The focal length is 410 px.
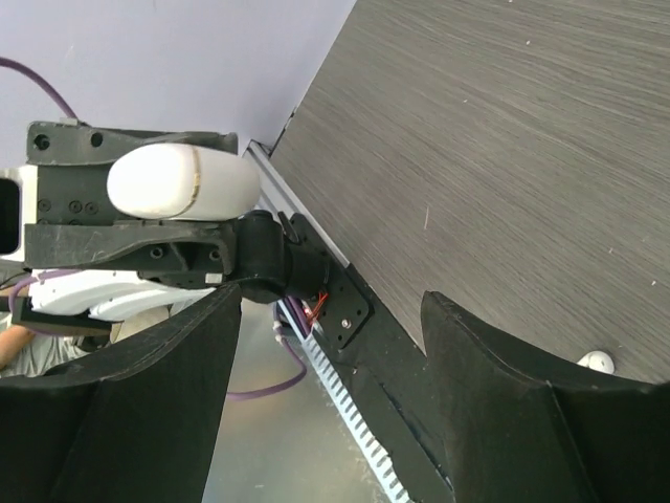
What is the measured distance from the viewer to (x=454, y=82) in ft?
1.395

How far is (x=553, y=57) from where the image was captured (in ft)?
1.163

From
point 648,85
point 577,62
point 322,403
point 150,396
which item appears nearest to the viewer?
point 150,396

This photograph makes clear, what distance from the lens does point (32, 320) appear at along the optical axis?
43.3 cm

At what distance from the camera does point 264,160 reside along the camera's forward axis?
665 mm

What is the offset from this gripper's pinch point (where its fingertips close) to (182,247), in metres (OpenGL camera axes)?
(-0.074, 0.020, -0.056)

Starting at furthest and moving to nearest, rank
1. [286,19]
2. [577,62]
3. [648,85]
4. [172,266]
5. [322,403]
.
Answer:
[286,19], [322,403], [577,62], [648,85], [172,266]

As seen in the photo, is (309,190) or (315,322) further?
(309,190)

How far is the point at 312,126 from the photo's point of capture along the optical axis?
23.13 inches

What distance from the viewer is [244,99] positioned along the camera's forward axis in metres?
0.655

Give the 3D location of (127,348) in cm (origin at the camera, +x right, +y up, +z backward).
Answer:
(-4.6, -2.1, -8.8)

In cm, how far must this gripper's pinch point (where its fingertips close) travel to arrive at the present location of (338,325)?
33.2

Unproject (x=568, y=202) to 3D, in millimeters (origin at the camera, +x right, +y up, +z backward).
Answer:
(186, 39, -326)

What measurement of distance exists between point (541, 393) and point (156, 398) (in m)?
0.071

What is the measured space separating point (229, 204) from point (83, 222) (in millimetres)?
123

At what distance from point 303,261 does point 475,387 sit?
0.375m

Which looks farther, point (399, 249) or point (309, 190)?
point (309, 190)

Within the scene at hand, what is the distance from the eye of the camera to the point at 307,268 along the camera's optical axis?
1.516ft

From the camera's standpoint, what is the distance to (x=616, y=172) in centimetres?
30.6

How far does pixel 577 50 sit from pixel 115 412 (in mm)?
412

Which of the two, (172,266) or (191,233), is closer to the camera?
(191,233)

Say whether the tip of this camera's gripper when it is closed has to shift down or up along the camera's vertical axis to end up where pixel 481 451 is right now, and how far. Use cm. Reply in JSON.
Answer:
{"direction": "down", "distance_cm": 2.5}

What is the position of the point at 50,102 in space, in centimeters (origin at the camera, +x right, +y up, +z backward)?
(-37.9, 19.7, -53.8)

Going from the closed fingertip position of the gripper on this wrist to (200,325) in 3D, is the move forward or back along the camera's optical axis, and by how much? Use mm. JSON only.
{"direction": "back", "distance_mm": 43}

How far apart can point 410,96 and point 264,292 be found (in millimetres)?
273

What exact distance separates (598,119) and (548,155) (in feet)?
0.142

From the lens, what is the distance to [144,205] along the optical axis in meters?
0.133
